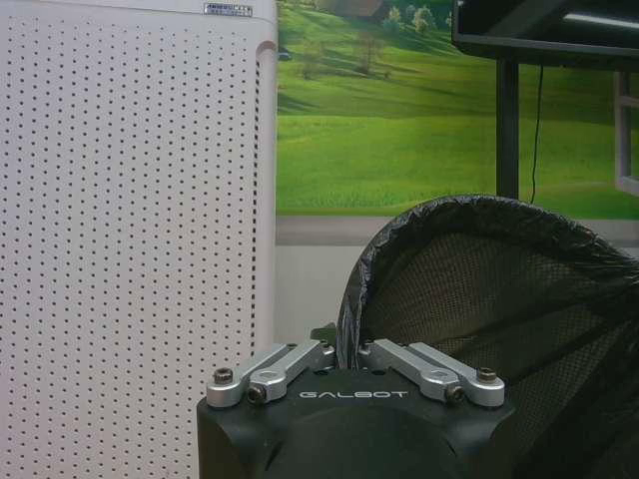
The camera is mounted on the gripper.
Of the point at (39,242) and the point at (530,189), the more remote from the camera is the point at (530,189).
Of the point at (609,40) and the point at (103,233), the more remote from the camera is the point at (609,40).
Of the point at (341,176) and the point at (129,302), the more remote from the camera is the point at (341,176).
From the viewpoint of this photo, the point at (500,58) is 959 millimeters away.
A string stretched from the point at (103,233) to the point at (39,242) would measure 87 millimeters.
